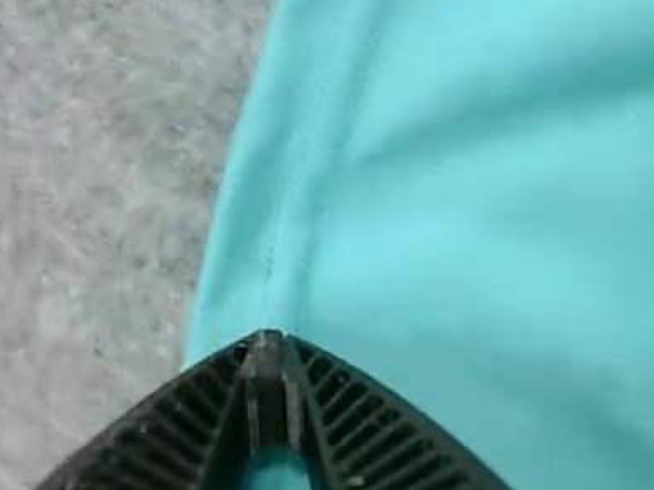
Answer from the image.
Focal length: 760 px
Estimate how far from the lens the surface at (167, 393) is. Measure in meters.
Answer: Around 0.110 m.
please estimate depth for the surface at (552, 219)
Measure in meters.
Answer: Around 0.133 m.
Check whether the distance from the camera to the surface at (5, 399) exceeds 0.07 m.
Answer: Yes.
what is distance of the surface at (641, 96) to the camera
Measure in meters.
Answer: Around 0.133 m.
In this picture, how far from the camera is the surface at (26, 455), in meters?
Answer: Around 0.144 m.
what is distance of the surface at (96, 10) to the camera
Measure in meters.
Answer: Around 0.148 m.
